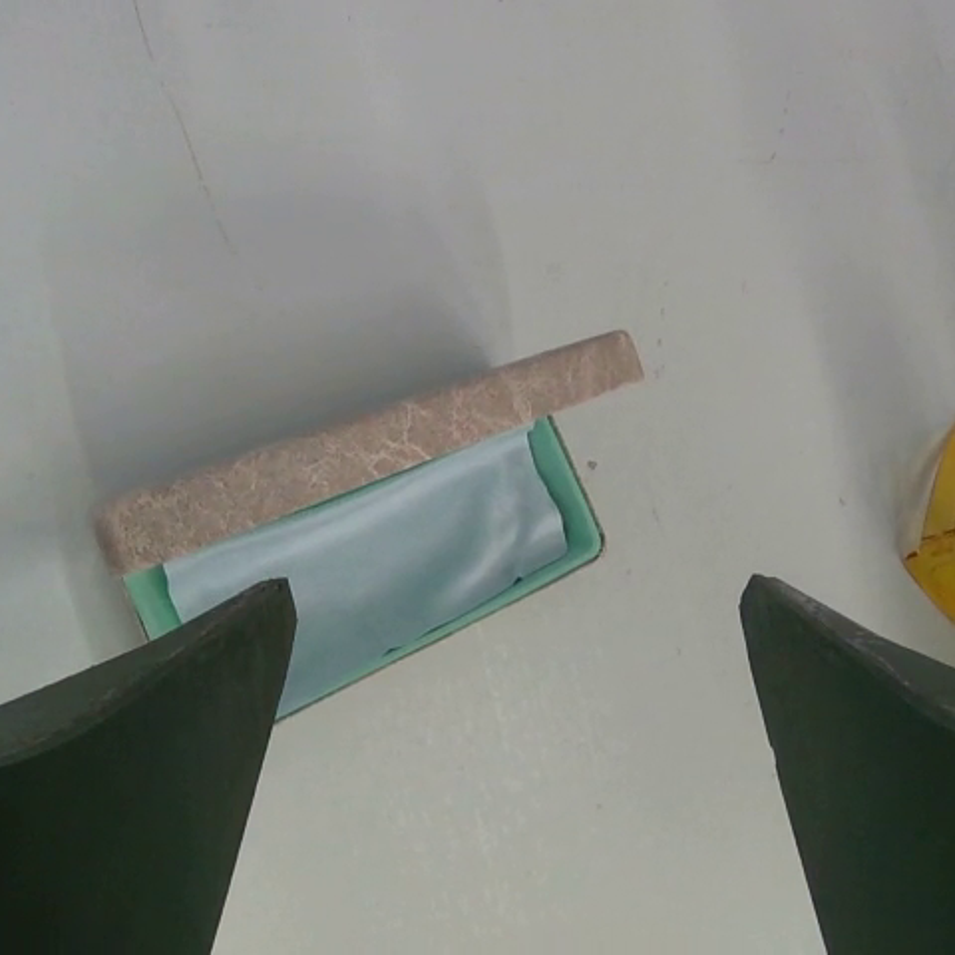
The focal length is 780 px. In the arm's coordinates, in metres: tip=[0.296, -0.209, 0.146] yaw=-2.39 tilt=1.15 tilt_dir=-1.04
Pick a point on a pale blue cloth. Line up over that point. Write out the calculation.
Pale blue cloth: pixel (388, 568)
Going straight down, the gripper lands at: (351, 611)
Gap right in the picture ≈ 0.013 m
Gap up in the picture ≈ 0.015 m
Picture right, in the arm's axes = (cos(yaw), sin(yaw)) = (cos(-2.39), sin(-2.39)) = (-0.731, -0.683)
Picture up, in the arm's axes = (-sin(yaw), cos(yaw)) = (0.683, -0.731)
Move = gap right × picture right + gap up × picture up = 0.013 × (-0.731, -0.683) + 0.015 × (0.683, -0.731) = (0.001, -0.020) m
Target = tip + move = (0.296, -0.209) + (0.001, -0.020) = (0.297, -0.229) m
Distance to move = √(0.001² + (-0.020)²) = 0.02002 m
Already lined up (within 0.02 m)? 0.02002 ≥ 0.02, so no
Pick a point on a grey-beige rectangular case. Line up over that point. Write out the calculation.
Grey-beige rectangular case: pixel (379, 448)
Going straight down, the gripper lands at: (351, 611)
Gap right in the picture ≈ -0.014 m, ignoring height (the point only appears right of the landing spot because of the viewpoint)
Gap up in the picture ≈ 0.036 m
Picture right, in the arm's axes = (cos(yaw), sin(yaw)) = (cos(-2.39), sin(-2.39)) = (-0.731, -0.683)
Picture up, in the arm's axes = (-sin(yaw), cos(yaw)) = (0.683, -0.731)
Move = gap right × picture right + gap up × picture up = -0.014 × (-0.731, -0.683) + 0.036 × (0.683, -0.731) = (0.035, -0.017) m
Target = tip + move = (0.296, -0.209) + (0.035, -0.017) = (0.331, -0.226) m
Distance to move = √(0.035² + (-0.017)²) = 0.039 m
Already lined up (within 0.02 m)? 0.039 ≥ 0.02, so no
